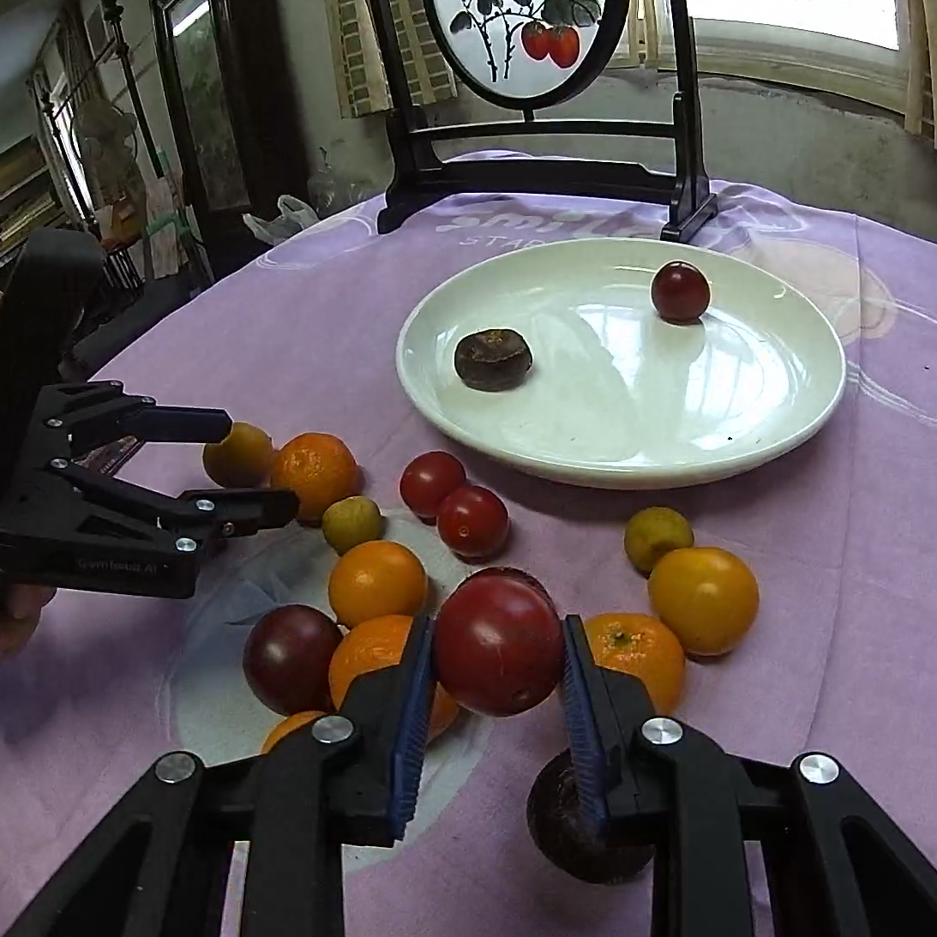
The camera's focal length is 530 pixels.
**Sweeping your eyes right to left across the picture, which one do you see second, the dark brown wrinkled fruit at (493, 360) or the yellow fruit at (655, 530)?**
the dark brown wrinkled fruit

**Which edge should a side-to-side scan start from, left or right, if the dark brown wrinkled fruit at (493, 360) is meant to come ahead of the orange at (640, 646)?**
left

